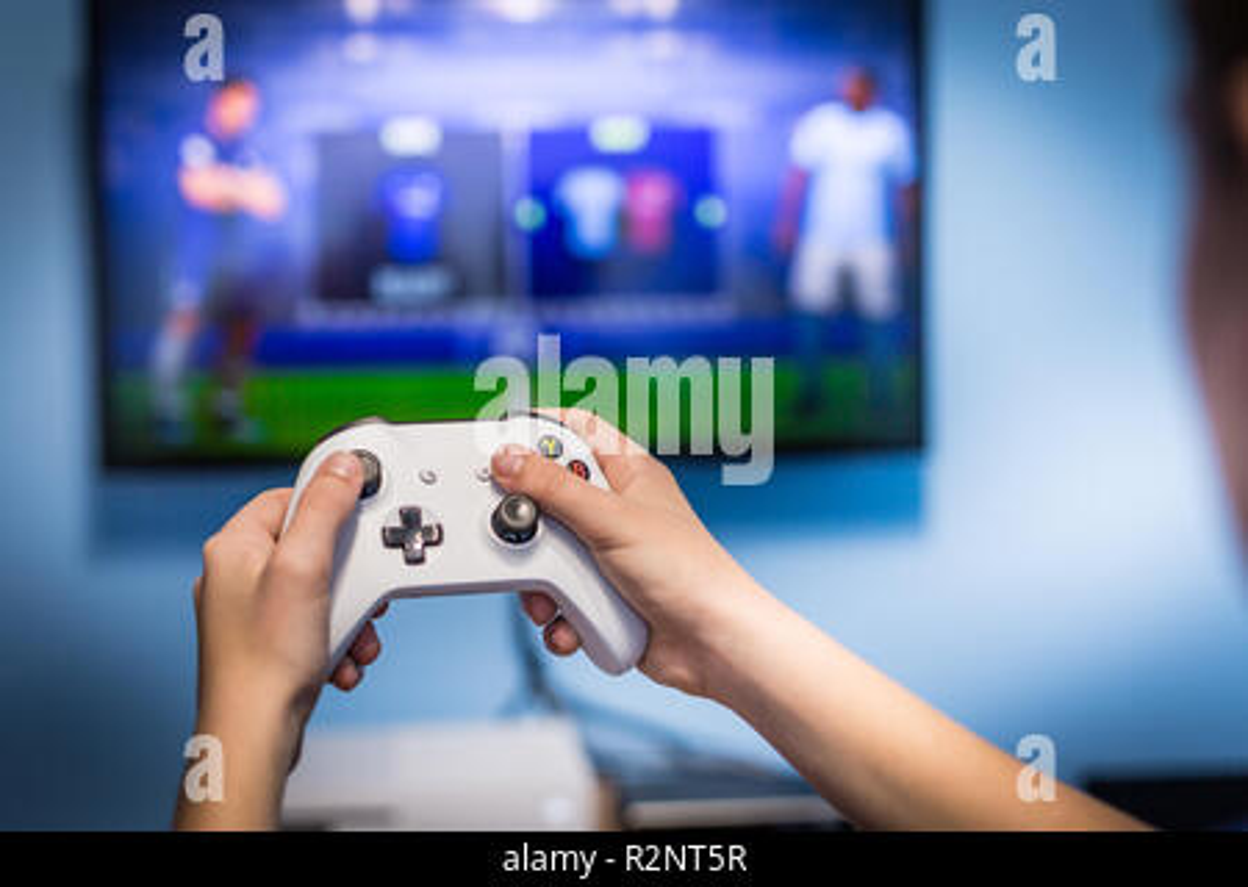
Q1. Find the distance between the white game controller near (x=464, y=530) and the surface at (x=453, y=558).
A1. Around 1.2 centimeters.

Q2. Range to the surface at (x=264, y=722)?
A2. Around 68.4 centimeters.

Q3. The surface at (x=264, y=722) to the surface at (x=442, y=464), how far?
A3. Around 12.5 centimeters.

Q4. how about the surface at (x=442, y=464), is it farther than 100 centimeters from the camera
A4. No.

